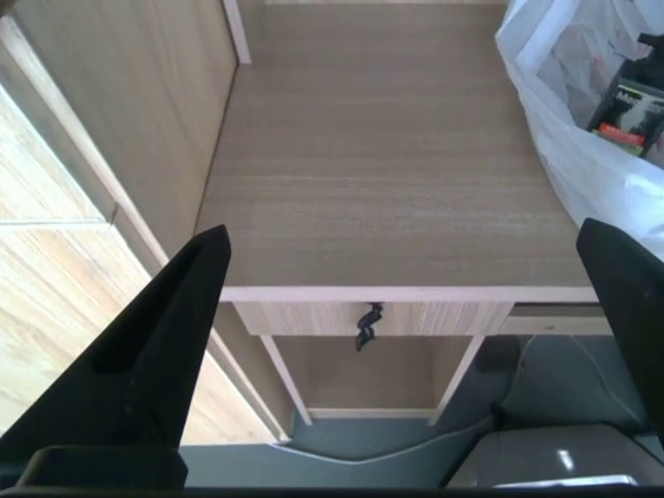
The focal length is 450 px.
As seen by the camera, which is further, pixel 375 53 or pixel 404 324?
pixel 375 53

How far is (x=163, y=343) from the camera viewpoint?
0.306ft

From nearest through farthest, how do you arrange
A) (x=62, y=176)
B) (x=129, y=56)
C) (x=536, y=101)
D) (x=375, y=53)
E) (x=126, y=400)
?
1. (x=126, y=400)
2. (x=62, y=176)
3. (x=129, y=56)
4. (x=536, y=101)
5. (x=375, y=53)

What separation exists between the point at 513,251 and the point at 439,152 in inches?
5.48

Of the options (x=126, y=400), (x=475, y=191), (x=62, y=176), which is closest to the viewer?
(x=126, y=400)

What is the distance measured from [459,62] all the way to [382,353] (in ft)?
1.998

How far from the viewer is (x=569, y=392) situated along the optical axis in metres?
1.000

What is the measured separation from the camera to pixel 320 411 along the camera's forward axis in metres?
0.944

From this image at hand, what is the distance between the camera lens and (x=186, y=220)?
0.427 meters

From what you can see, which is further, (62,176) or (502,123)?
(502,123)

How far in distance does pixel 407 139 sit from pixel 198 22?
0.778 feet

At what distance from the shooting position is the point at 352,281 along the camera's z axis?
0.404m

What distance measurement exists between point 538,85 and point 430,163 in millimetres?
127

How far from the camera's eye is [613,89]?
40.9 centimetres

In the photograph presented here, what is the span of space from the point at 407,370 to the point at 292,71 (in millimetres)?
638

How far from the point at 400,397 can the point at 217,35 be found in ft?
2.371

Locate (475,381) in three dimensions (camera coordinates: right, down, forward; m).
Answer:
(0.331, 0.305, 1.032)

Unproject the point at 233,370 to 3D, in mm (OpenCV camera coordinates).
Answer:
(-124, 155, 592)

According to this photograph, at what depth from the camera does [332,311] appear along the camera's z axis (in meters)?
0.469

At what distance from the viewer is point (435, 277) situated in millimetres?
401

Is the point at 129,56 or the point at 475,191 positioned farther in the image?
the point at 475,191

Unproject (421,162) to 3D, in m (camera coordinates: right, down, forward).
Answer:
(0.095, -0.090, 0.482)

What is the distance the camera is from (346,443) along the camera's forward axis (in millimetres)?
982
